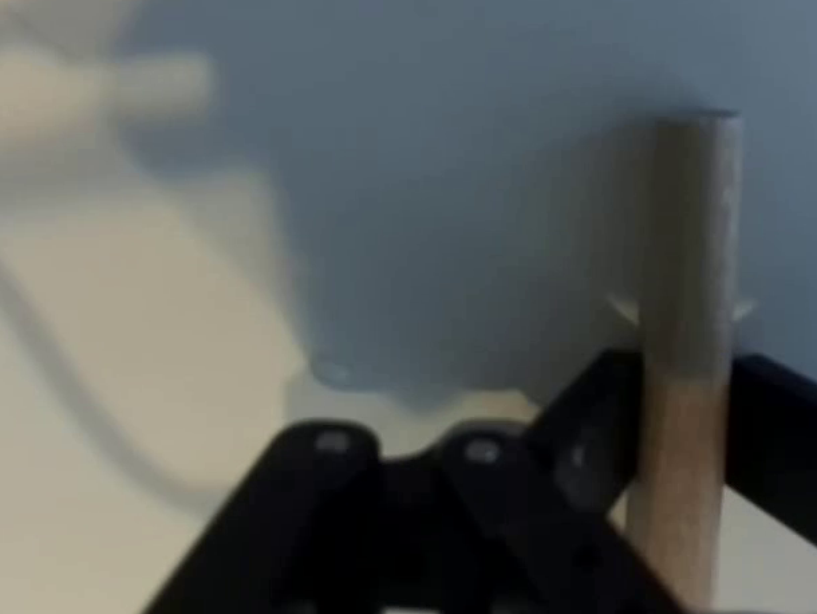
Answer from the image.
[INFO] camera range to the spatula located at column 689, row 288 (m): 0.144
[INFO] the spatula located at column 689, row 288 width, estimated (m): 0.013
